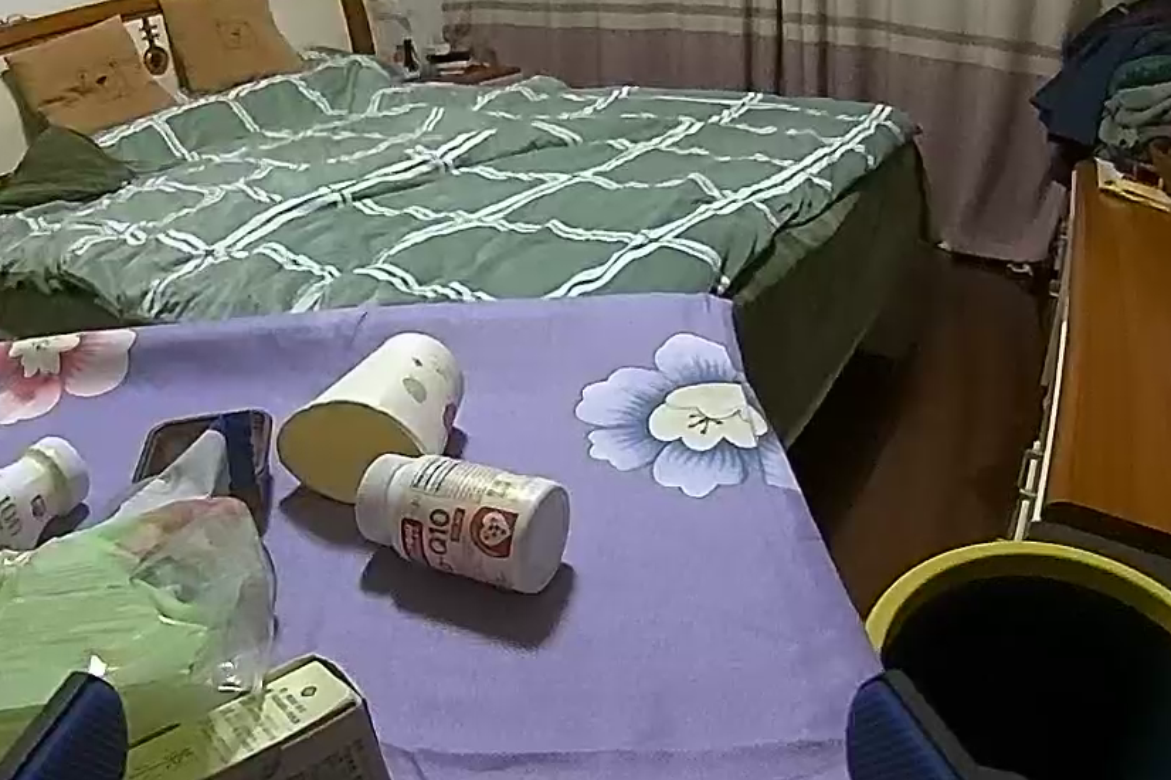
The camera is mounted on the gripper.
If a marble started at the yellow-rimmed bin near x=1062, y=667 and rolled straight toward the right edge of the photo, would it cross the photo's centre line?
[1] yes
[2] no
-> [2]
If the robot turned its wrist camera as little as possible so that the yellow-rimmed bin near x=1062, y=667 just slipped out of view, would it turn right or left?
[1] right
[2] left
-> [2]
